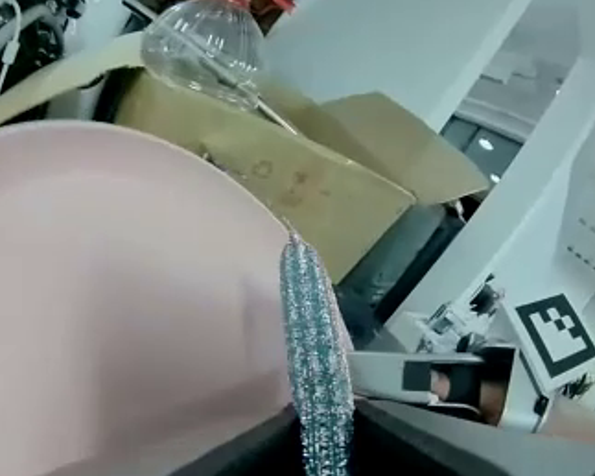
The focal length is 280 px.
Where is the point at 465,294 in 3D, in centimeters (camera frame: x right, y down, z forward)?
(91.9, 30.1, 134.6)

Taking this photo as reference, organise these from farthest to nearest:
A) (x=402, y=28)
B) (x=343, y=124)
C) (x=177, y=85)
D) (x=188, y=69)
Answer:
(x=402, y=28) > (x=343, y=124) > (x=188, y=69) > (x=177, y=85)

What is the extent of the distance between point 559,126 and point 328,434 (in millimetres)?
1925

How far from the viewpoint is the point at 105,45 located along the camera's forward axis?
439 millimetres

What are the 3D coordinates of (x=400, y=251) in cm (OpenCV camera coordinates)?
(49.7, 6.3, 127.9)

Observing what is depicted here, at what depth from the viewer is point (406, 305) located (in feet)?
5.03

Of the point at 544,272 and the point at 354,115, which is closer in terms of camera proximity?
the point at 354,115

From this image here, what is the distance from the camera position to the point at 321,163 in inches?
17.13

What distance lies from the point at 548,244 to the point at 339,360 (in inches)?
244.41

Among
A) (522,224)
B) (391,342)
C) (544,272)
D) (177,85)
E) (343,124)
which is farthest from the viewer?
(544,272)

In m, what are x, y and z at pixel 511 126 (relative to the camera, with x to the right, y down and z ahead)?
(3.929, -2.175, 4.195)

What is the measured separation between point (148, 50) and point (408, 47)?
992 millimetres

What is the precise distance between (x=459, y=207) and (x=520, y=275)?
4.80 m

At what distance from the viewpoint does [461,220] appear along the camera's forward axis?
1441 millimetres

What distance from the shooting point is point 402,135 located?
77.1 centimetres

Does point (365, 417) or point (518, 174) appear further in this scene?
point (518, 174)

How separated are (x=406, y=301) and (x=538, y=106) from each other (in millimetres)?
4861

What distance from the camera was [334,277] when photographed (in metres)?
0.67

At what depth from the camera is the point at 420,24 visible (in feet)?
3.04

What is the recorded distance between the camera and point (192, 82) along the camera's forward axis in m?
0.43

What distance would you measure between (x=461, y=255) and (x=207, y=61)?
1491 millimetres

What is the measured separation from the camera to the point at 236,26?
434 mm

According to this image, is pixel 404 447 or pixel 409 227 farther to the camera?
pixel 409 227
